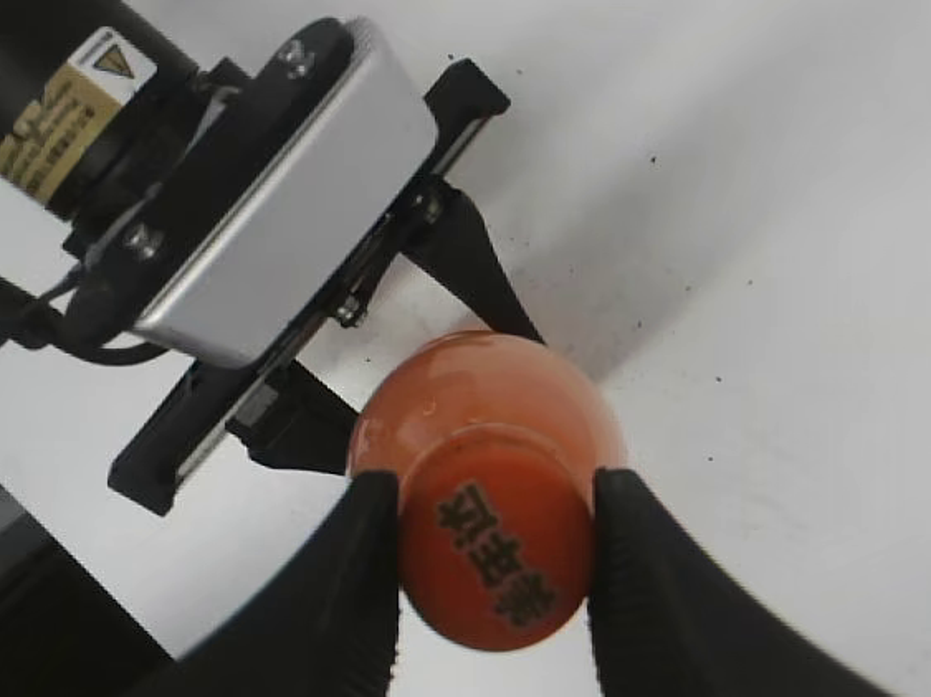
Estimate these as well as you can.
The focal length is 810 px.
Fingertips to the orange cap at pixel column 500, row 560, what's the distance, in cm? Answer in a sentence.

The orange cap at pixel column 500, row 560 is located 0.9 centimeters from the end effector's fingertips.

